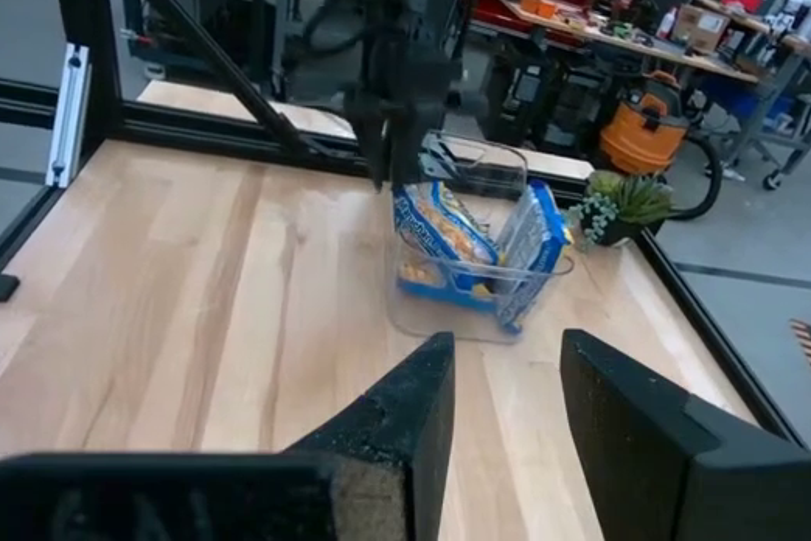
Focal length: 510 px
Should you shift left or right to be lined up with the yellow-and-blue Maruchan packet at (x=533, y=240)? right
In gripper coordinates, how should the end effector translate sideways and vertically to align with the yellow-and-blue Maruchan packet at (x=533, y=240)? 5.8 centimeters right, then 8.7 centimeters down
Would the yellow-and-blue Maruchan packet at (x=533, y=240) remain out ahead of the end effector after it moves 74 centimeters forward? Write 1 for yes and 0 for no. 0
